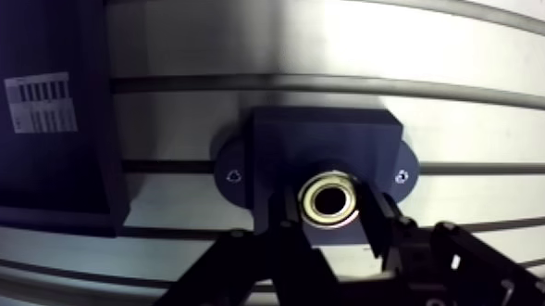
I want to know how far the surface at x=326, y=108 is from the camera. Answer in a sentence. In camera coordinates, the surface at x=326, y=108 has a depth of 18.4 cm.
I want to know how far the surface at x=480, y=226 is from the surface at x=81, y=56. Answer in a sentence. The real-world distance between the surface at x=480, y=226 and the surface at x=81, y=56 is approximately 28.5 cm.
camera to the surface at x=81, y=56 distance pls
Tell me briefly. The surface at x=81, y=56 sits 16.5 cm from the camera.
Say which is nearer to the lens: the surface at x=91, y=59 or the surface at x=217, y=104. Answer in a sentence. Checking the surface at x=91, y=59 against the surface at x=217, y=104, the one with less depth is the surface at x=91, y=59.
